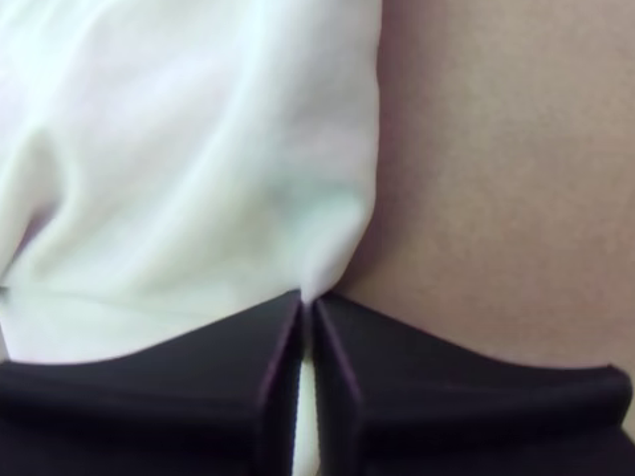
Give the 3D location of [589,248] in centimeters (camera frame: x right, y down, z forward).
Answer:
(5.8, 0.4, 8.5)

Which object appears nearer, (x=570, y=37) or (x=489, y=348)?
(x=570, y=37)

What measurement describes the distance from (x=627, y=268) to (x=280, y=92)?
3.31 inches

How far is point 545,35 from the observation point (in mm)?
78

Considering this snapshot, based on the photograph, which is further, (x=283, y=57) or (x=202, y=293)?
(x=202, y=293)

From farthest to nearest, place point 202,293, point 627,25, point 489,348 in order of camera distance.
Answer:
point 202,293 > point 489,348 > point 627,25

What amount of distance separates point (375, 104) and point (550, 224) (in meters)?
0.046

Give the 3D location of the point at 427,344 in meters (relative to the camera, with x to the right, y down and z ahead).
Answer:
(0.017, 0.017, 0.068)

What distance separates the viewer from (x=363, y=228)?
0.099 m

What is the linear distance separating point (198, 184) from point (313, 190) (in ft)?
0.094

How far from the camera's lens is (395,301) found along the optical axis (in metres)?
0.109

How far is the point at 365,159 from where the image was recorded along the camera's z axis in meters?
0.095

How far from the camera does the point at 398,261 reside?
106 mm

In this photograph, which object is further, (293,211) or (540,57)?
(293,211)

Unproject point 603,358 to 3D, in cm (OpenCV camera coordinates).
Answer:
(6.6, 3.0, 8.8)

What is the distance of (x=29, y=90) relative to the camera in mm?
149

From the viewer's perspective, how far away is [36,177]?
127 mm

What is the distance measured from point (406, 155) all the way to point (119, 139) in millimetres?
74

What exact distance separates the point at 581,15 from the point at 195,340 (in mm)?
95

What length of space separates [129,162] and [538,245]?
10.3 centimetres

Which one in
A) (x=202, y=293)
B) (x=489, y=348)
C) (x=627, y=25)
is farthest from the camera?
(x=202, y=293)

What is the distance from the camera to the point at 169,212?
11.3 cm

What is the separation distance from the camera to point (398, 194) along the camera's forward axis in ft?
0.334
